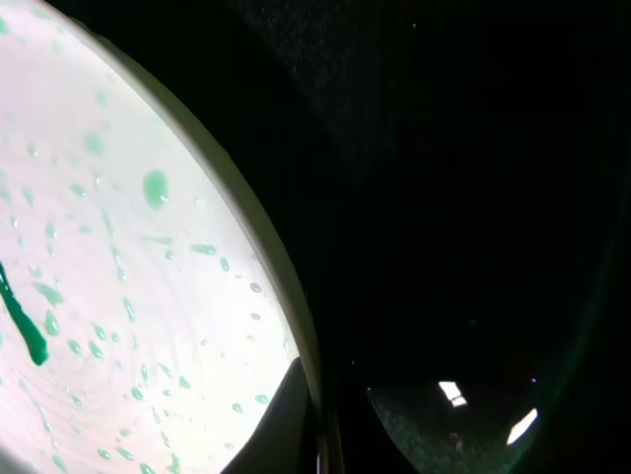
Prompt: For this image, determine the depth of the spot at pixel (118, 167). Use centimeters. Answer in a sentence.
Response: The distance between the lens and the spot at pixel (118, 167) is 10.3 centimeters.

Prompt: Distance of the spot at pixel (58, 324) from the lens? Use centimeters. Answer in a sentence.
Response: From where the picture was taken, the spot at pixel (58, 324) is about 13.3 centimeters away.

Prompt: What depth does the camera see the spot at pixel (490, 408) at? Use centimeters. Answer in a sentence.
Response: From where the picture was taken, the spot at pixel (490, 408) is about 9.0 centimeters away.

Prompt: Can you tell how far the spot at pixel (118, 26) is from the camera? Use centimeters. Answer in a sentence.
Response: The estimated depth of the spot at pixel (118, 26) from the camera is 9.4 centimeters.

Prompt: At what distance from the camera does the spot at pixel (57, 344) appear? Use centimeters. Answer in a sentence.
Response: The photo places the spot at pixel (57, 344) at a depth of 13.7 centimeters.

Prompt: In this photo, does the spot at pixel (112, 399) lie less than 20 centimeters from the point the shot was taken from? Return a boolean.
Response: true

